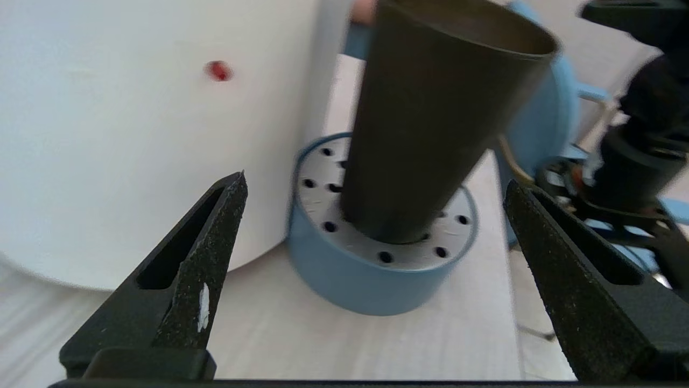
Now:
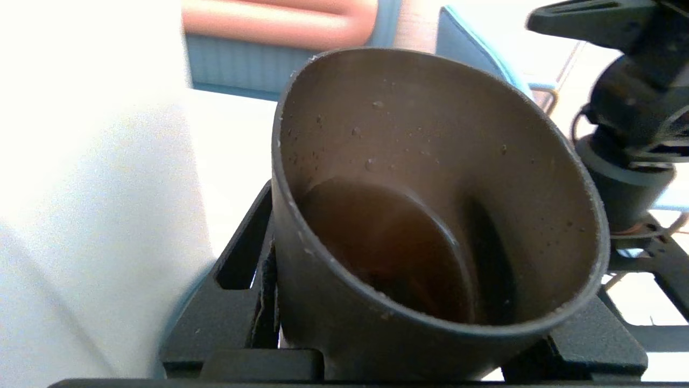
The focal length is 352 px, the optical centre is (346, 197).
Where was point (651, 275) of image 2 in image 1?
[652, 252]
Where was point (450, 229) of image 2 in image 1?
hidden
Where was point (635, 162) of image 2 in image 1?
[654, 147]
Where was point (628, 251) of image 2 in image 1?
[635, 229]
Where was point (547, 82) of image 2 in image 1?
[597, 92]
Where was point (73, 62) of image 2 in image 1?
out of view
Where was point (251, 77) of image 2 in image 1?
hidden
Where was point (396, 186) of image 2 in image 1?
hidden
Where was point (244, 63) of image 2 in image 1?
hidden
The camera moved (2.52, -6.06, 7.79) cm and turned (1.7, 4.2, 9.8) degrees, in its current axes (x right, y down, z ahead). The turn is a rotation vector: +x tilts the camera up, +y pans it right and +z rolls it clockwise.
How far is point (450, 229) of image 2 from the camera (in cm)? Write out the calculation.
Same point in image 1: hidden, so can't triangulate
Depth by eye ≈ 12.0 cm
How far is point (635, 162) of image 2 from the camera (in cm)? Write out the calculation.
Same point in image 1: (654, 147)
Lens distortion: small
With the camera's turn undone = (654, 147) rotated by (-1.7, -4.2, -9.8) degrees = (599, 114)
Parallax in y = 114 - 162 = -48 px
Pixels from centre = 114 - 197 = -83 px
Depth = (focal length · move down - pixels from centre · move ahead) / parallax = (352 · (-6.06) - (-83) · 7.79) / (-48) = (-2133.12 - (-646.57)) / (-48) = -1486.55 / (-48) = 31.0 cm
